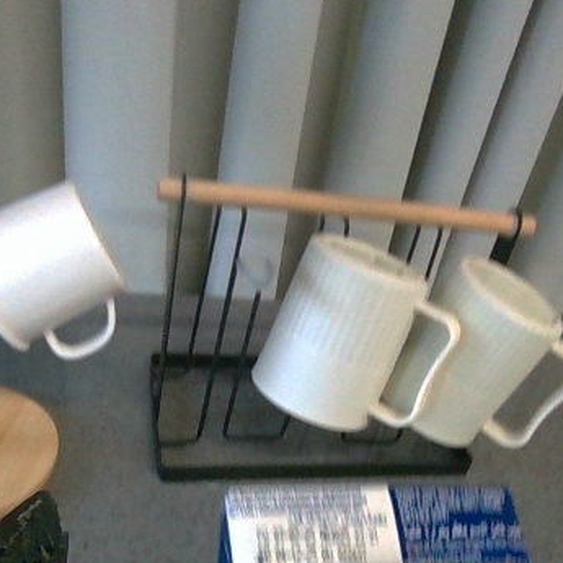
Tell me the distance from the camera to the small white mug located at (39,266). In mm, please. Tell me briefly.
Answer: 326 mm or so.
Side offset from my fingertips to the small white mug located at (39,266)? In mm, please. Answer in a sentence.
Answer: It's 121 mm to the left.
